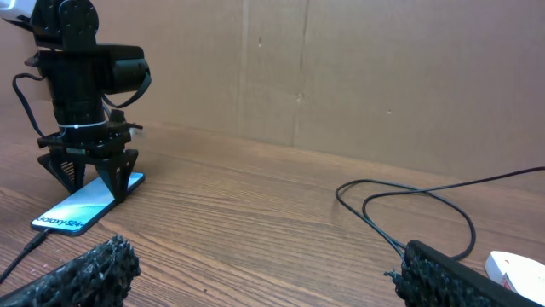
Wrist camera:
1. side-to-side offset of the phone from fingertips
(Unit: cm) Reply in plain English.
The side-to-side move that centers the gripper on the phone is 27.0 cm to the left.
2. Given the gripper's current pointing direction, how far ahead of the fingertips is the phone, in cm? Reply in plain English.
The along-axis distance from the fingertips to the phone works out to 22.6 cm.
